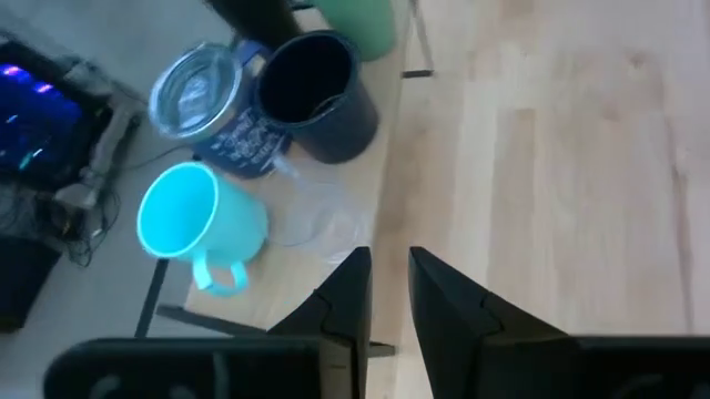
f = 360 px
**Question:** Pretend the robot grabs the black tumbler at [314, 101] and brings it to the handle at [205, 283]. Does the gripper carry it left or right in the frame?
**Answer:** left

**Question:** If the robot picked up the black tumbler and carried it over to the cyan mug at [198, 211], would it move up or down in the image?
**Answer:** down

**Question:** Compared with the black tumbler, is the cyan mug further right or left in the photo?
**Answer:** left

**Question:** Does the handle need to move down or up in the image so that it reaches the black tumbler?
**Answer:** up

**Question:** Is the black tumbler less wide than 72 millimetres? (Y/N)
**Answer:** N

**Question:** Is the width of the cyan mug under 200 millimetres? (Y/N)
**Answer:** Y

